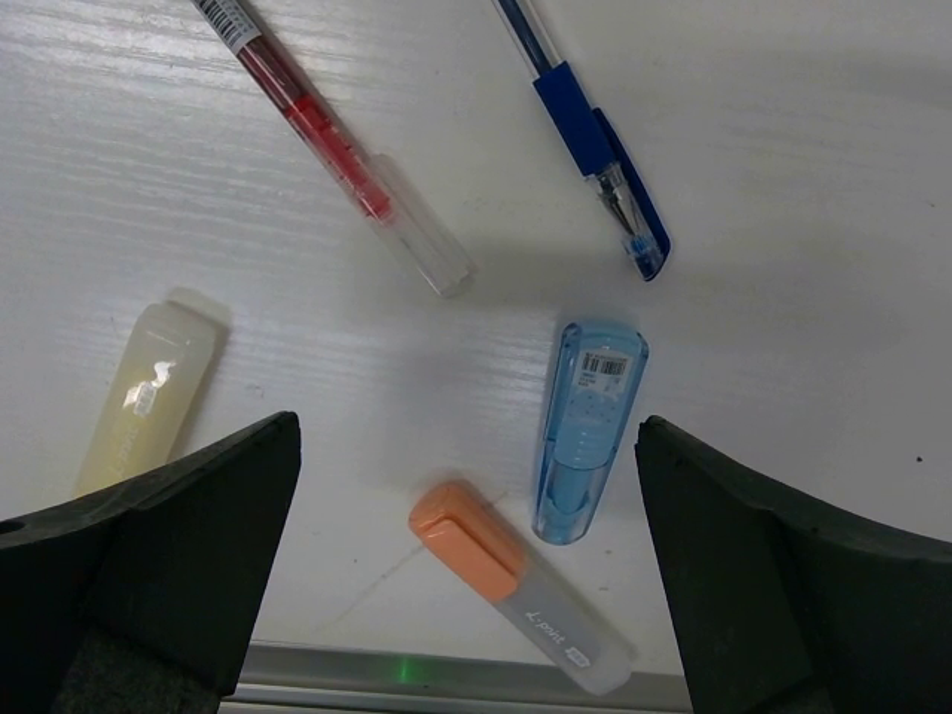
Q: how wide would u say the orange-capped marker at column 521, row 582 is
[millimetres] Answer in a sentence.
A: The real-world width of the orange-capped marker at column 521, row 582 is close to 25 mm.
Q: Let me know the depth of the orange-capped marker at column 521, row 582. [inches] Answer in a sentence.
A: Relative to the camera, the orange-capped marker at column 521, row 582 sits at a depth of 8.4 in.
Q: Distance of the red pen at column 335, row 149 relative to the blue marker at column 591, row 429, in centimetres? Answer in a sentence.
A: The segment joining the blue marker at column 591, row 429 and the red pen at column 335, row 149 has a length of 11.3 cm.
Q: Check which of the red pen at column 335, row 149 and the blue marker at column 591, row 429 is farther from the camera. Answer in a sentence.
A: Depth comparison of the red pen at column 335, row 149 and the blue marker at column 591, row 429: the farther is the blue marker.
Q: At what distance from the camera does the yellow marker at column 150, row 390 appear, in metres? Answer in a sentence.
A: The yellow marker at column 150, row 390 has a depth from the camera of 0.182 m.
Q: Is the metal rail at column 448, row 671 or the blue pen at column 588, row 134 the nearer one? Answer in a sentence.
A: In the comparison between the metal rail at column 448, row 671 and the blue pen at column 588, row 134, the closer to the camera is the blue pen.
